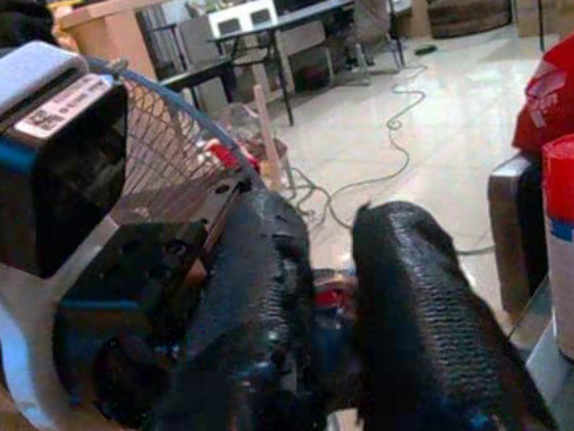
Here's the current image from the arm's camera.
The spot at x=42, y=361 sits 13.8 centimeters from the camera.
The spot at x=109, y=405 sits 14.3 centimeters from the camera.
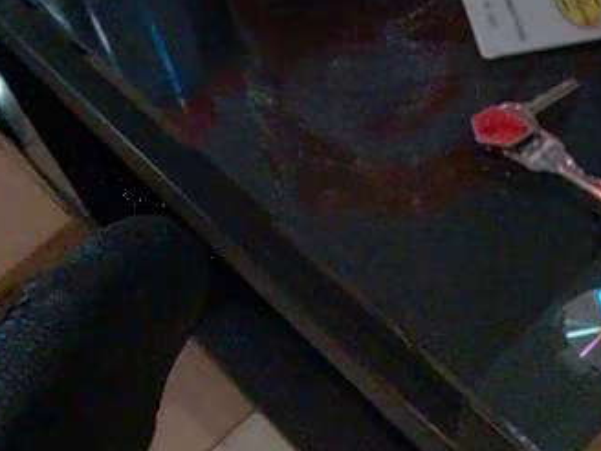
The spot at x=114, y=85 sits 35.2 centimeters from the camera.
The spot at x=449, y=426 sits 27.2 centimeters from the camera.
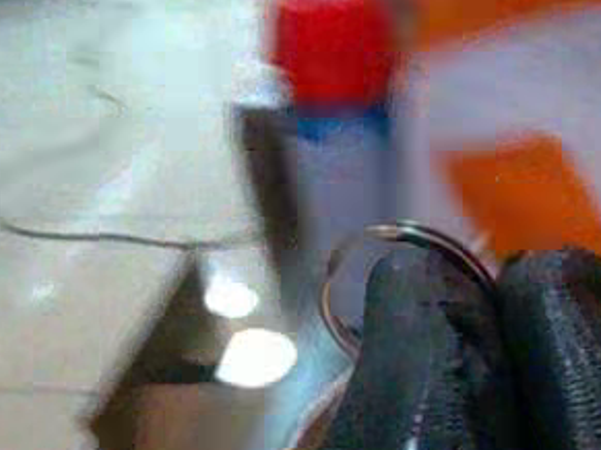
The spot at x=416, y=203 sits 30.5 centimeters from the camera.
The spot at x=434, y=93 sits 27.4 centimeters from the camera.
